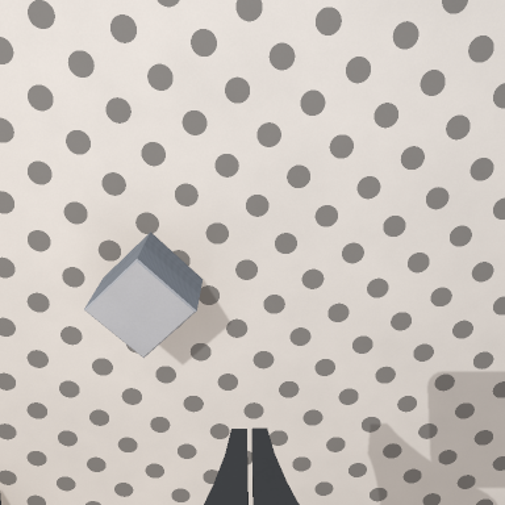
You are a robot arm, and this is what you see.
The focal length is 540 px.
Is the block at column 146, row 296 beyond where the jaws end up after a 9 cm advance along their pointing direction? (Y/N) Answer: Y.
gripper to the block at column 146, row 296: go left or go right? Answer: Left, judging by the image.
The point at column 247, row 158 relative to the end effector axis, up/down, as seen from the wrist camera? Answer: Moving 4 cm up aligns it.
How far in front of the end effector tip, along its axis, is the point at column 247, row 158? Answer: Around 14 cm to go.
